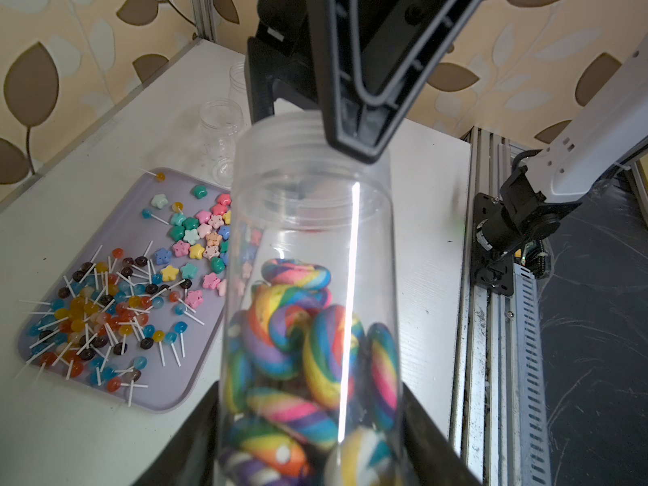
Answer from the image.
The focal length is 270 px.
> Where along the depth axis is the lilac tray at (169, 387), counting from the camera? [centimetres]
Somewhere near 32.0 cm.
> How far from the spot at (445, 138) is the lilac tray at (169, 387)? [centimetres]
Approximately 68.9 cm.
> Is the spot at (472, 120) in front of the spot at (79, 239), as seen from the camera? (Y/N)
N
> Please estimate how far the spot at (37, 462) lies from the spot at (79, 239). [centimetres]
Best guess: 25.5 cm.
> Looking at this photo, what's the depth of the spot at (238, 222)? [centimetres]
Somewhere near 8.3 cm.
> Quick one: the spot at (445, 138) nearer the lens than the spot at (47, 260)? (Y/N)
N
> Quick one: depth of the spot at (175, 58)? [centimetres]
63.0 cm.
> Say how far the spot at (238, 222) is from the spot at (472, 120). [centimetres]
Somewhere around 76.0 cm.
